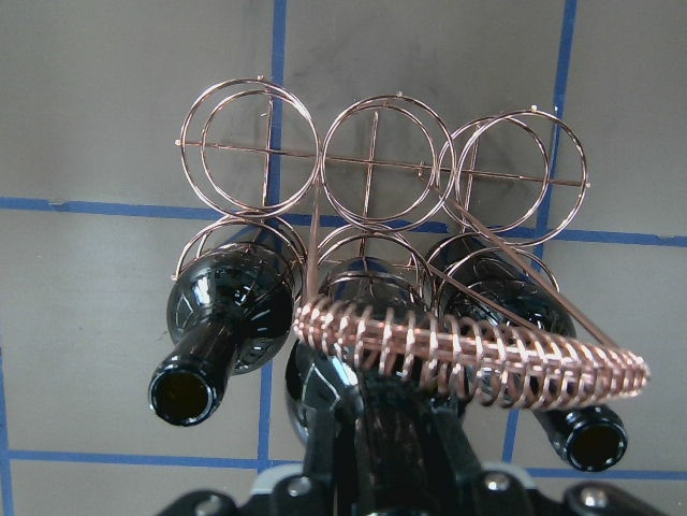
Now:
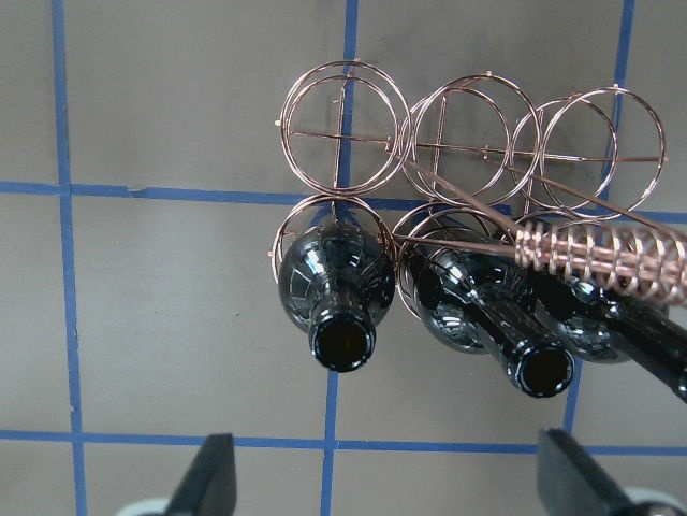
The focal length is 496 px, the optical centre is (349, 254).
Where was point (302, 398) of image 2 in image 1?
[234, 417]
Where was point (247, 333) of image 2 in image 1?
hidden
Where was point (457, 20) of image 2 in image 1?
[389, 32]
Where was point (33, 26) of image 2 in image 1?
out of view
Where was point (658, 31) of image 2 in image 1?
[600, 45]
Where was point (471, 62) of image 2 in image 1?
[404, 76]
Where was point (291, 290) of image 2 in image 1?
[177, 321]
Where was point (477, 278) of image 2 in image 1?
hidden
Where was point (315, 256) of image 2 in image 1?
[205, 284]
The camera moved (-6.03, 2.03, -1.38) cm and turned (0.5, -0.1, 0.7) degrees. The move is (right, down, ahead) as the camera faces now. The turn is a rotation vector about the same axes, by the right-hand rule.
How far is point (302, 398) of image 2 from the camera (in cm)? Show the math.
Match in image 1: (234, 417)
Lens distortion: small
Without the rotation = (234, 417) rotated by (-0.5, 0.1, -0.7) degrees = (237, 423)
Parallax in x = 237 - 302 = -65 px
Pixels from centre = 237 - 349 = -112 px
Depth = (focal length * move right - pixels from centre * move ahead) / parallax = (496 * (-6.03) - (-112) * (-1.38)) / (-65) = (-2990.88 - 154.56) / (-65) = -3145.44 / (-65) = 48.4 cm
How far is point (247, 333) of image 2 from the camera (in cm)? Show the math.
Match in image 1: hidden, so can't triangulate
Depth: about 46.6 cm
